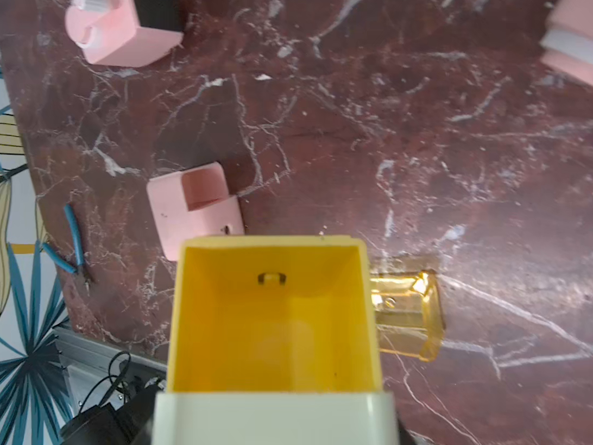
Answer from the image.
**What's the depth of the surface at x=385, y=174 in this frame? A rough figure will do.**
Approx. 27 cm.

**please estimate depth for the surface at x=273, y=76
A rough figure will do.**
Approx. 30 cm.

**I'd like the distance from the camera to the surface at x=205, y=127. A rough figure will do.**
Approx. 35 cm.

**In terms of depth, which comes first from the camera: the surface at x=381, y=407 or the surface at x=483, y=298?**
The surface at x=381, y=407.

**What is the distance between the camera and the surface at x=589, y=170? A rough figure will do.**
Approx. 22 cm.

